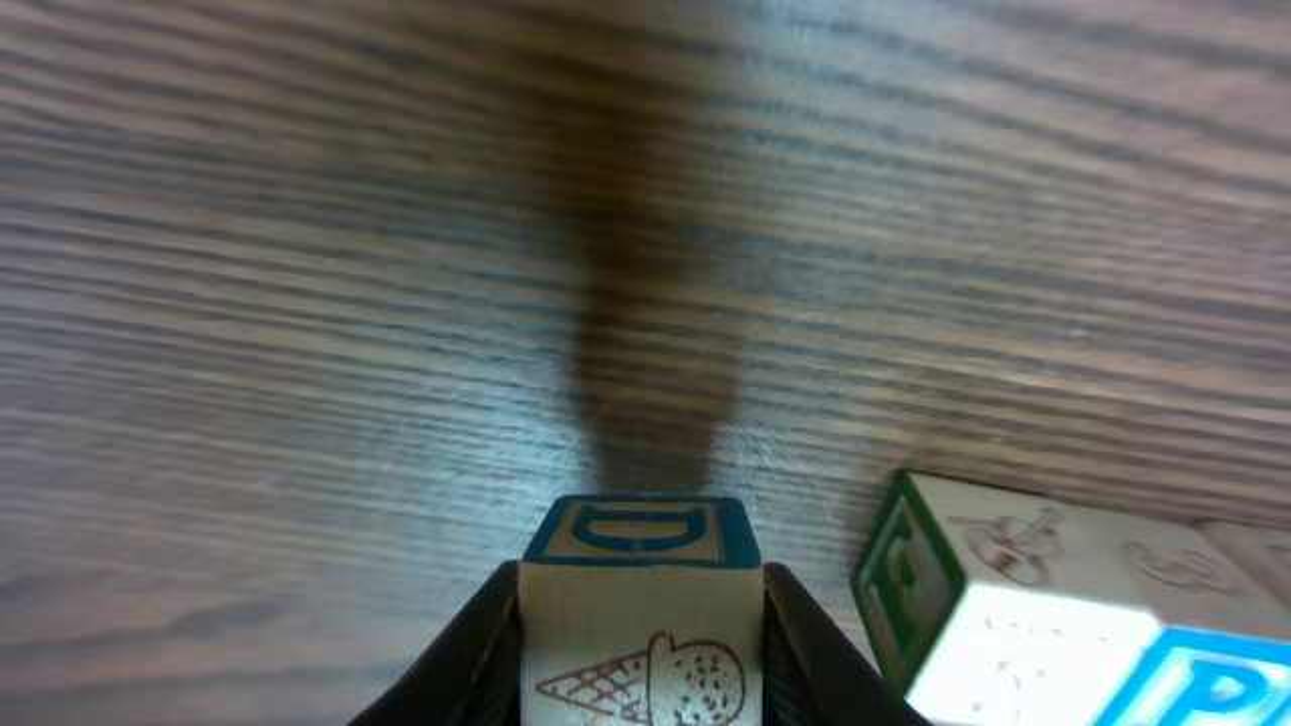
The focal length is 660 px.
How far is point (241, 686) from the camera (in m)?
0.146
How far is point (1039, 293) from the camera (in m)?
0.106
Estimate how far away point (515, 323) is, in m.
0.109
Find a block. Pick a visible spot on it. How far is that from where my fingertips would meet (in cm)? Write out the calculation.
Where the fingertips would meet: at (638, 600), depth ~ 9.5 cm
Block: at (642, 601), depth ~ 7.7 cm
Forward = object depth - fingertip depth = 7.7 - 9.5 = -1.8 cm
Right of the fingertips ~ 0.1 cm
Down from the fingertips ~ -0.7 cm
Distance = sqrt(forward**2 + right**2 + down**2) = sqrt((-1.8)**2 + 0.1**2 + (-0.7)**2) = 1.9 cm
